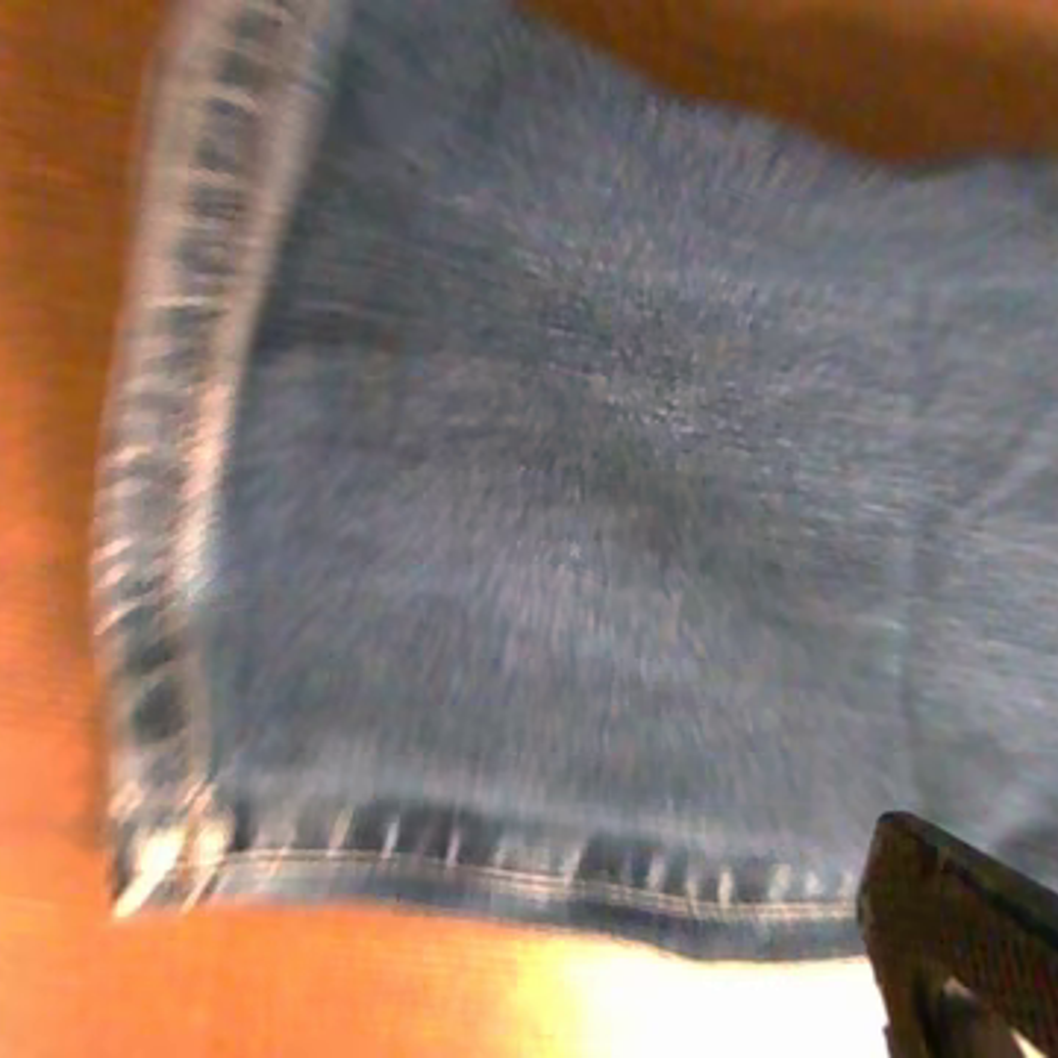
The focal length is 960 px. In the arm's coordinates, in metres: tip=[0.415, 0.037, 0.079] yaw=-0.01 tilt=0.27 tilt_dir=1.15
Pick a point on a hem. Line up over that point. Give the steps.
Hem: pixel (166, 501)
Where the gripper would land: (370, 616)
Offset right in the image ~ -0.036 m
Offset up in the image ~ 0.023 m
Image right, in the arm's axes = (cos(yaw), sin(yaw)) = (cos(-0.01), sin(-0.01)) = (1.000, -0.010)
Image up, in the arm's axes = (-sin(yaw), cos(yaw)) = (0.010, 1.000)
Move = offset right * image right + offset up * image up = -0.036 * (1.000, -0.010) + 0.023 * (0.010, 1.000) = (-0.036, 0.023) m
Target = tip + move = (0.415, 0.037) + (-0.036, 0.023) = (0.379, 0.060) m
Distance to move = sqrt((-0.036)**2 + 0.023**2) = 0.043 m
Already lined up (within 0.02 m)? 0.043 >= 0.02, so no
